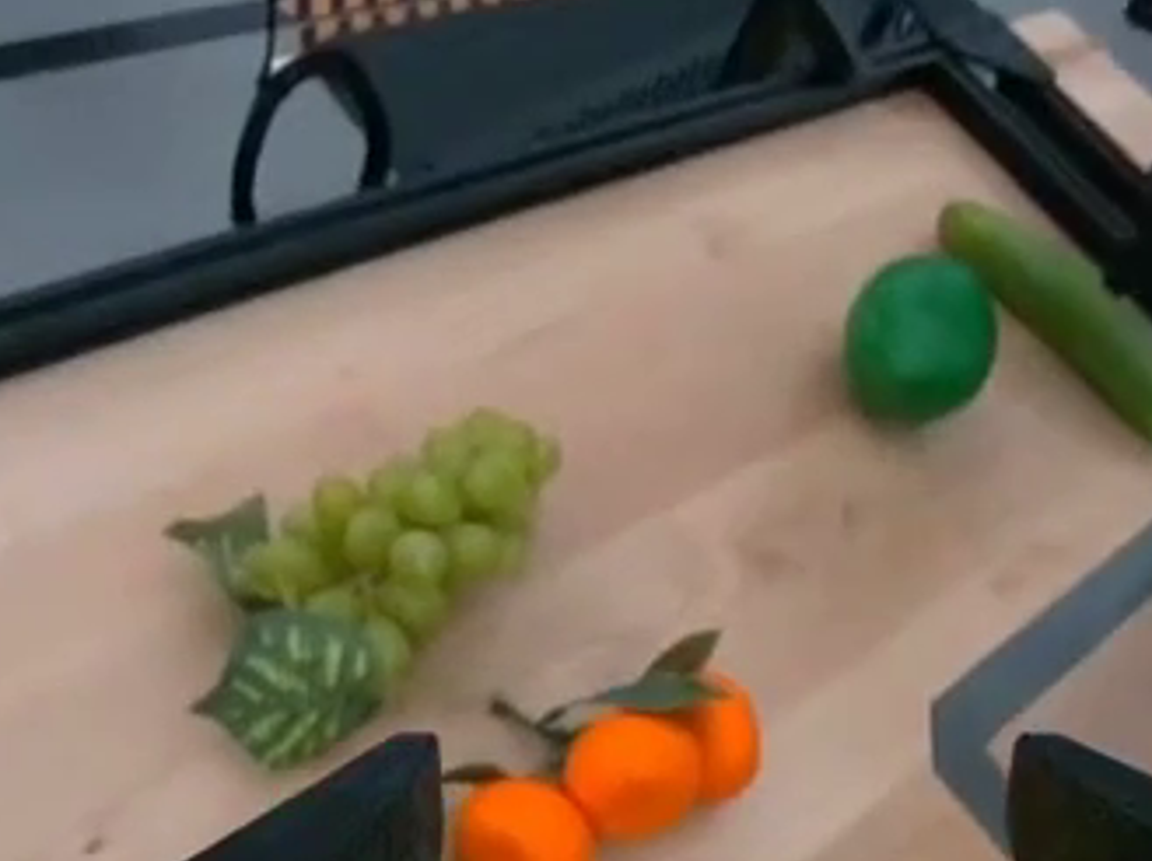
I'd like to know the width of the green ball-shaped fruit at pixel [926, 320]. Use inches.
approximately 2.5 inches
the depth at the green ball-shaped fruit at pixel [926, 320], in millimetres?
approximately 478 millimetres
